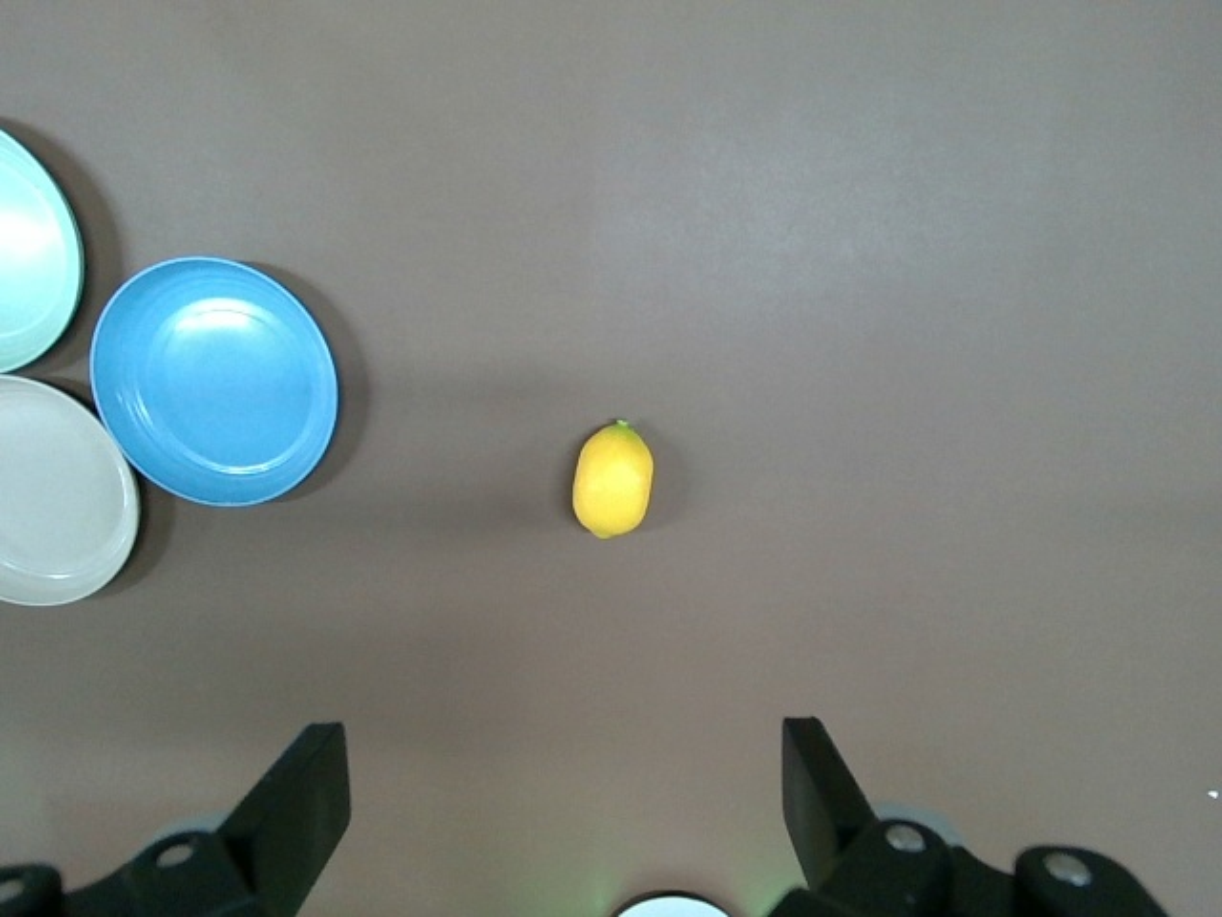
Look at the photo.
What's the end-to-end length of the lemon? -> 3.3 inches
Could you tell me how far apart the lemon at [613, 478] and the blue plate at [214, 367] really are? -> 13.5 inches
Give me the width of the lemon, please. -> 2.3 inches
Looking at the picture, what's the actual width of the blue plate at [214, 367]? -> 7.7 inches
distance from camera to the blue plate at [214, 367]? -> 23.7 inches
